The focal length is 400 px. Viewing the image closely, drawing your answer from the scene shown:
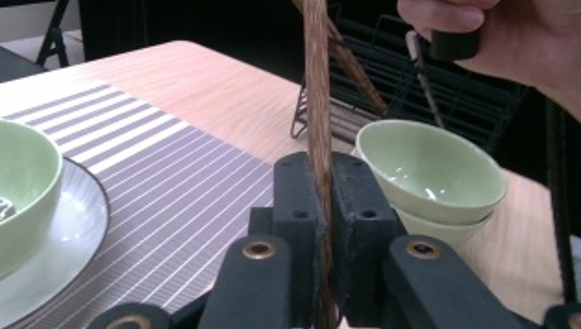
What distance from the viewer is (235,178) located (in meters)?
0.39

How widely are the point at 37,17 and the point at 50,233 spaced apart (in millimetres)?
1706

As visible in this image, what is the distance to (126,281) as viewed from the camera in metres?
0.27

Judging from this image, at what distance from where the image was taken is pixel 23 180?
10.88 inches

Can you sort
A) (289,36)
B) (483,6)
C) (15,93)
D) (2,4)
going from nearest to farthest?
(483,6), (15,93), (2,4), (289,36)

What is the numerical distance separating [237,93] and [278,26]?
0.77 meters

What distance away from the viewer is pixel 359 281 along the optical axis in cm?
7.5

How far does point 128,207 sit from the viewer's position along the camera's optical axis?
0.33 m

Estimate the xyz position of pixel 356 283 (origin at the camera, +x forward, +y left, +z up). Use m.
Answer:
(0.075, -0.012, -0.022)

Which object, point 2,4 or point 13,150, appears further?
point 2,4

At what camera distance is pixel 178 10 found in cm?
143.2

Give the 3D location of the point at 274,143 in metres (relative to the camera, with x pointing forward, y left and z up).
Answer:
(0.459, 0.018, 0.024)

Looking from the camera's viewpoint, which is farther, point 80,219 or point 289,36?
point 289,36

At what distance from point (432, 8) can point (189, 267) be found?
22.9cm

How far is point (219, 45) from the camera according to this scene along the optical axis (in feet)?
4.61

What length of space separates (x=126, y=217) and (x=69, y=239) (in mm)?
49

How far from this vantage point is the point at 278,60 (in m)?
1.29
